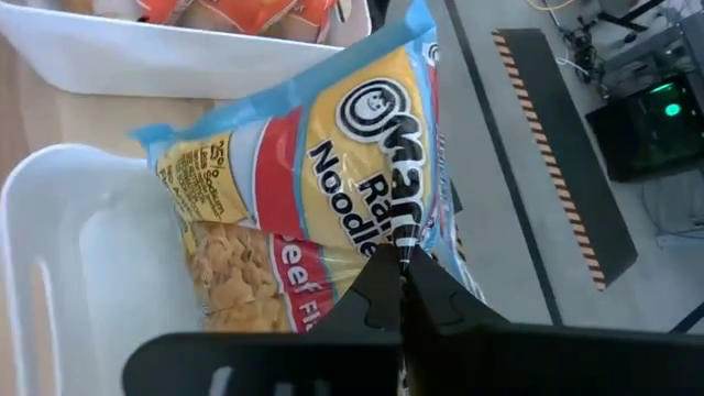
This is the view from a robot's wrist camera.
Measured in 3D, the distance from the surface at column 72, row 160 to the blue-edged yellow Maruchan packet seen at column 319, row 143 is 4 in.
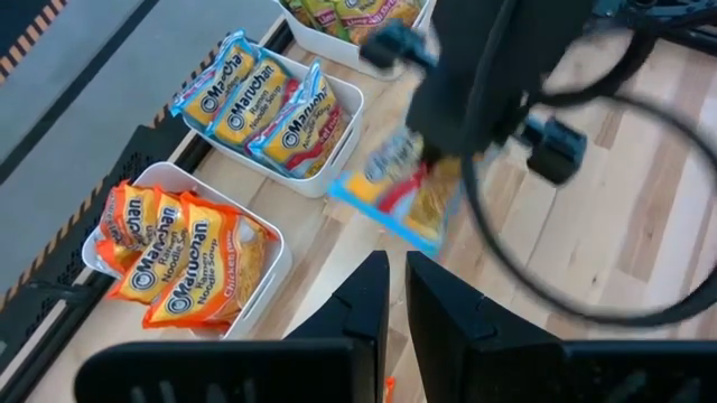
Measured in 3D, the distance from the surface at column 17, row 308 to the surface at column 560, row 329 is 66 in.
